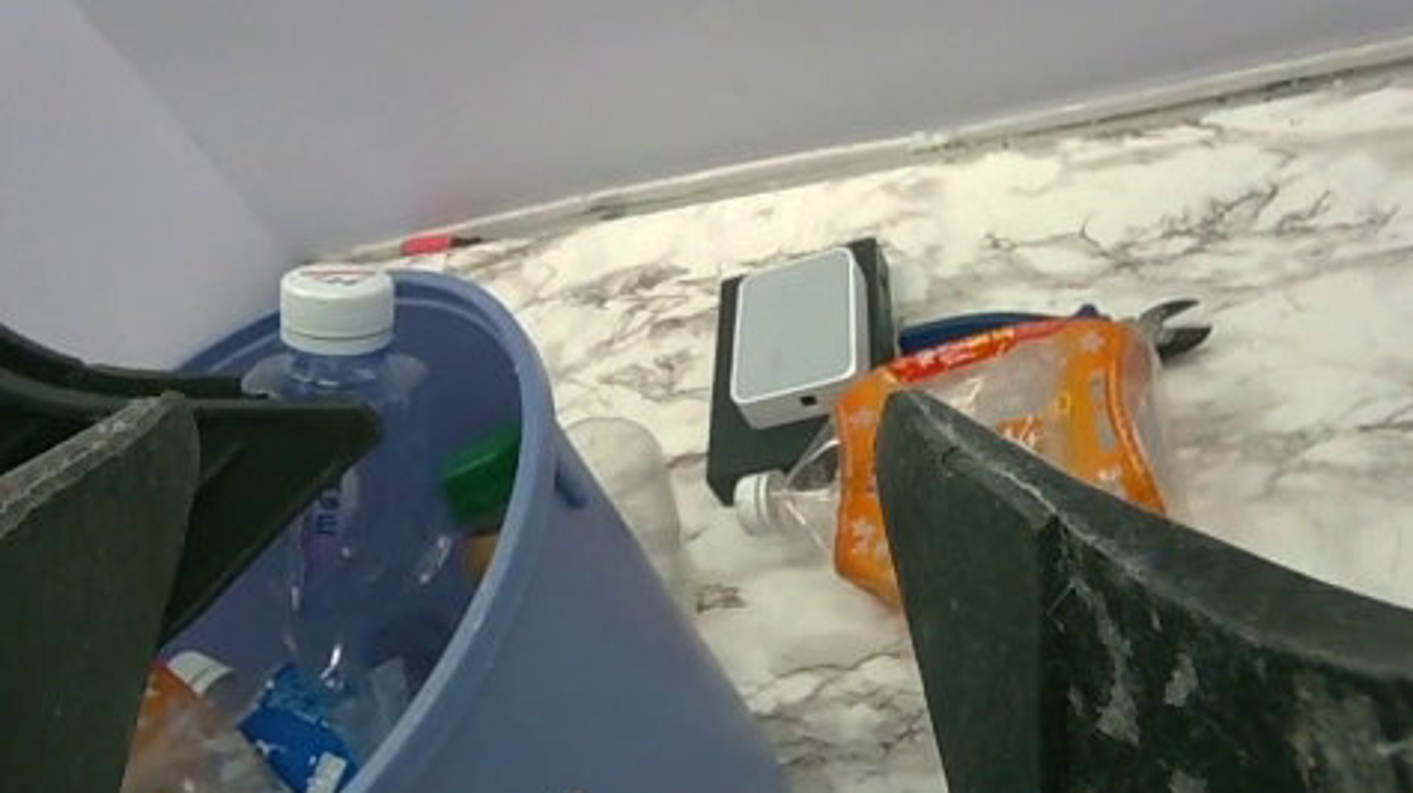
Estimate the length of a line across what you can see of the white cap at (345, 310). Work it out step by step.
Actual span: about 3.2 cm
Endpoints: (281, 310), (392, 310)
Apparent span = 392 - 281 = 111 px
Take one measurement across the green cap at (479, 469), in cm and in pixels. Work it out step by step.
Actual span: about 3.2 cm
Endpoints: (472, 529), (483, 437)
Apparent span = sqrt((483 - 472)^2 + (529 - 437)^2) = 93 px
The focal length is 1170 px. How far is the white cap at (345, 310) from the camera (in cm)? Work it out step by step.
Distance from the camera = focal length * actual span / apparent span = 1170 * 3.2 / 111 = 33.7 cm
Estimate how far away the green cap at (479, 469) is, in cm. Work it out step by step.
Distance from the camera = focal length * actual span / apparent span = 1170 * 3.2 / 93 = 40.3 cm
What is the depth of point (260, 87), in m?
1.000
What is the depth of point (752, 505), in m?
0.562
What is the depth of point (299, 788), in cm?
38.7
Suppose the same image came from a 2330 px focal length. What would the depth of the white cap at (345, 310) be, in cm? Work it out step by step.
Distance from the camera = focal length * actual span / apparent span = 2330 * 3.2 / 111 = 67.2 cm
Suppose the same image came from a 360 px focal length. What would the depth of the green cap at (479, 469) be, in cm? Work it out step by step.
Distance from the camera = focal length * actual span / apparent span = 360 * 3.2 / 93 = 12.4 cm
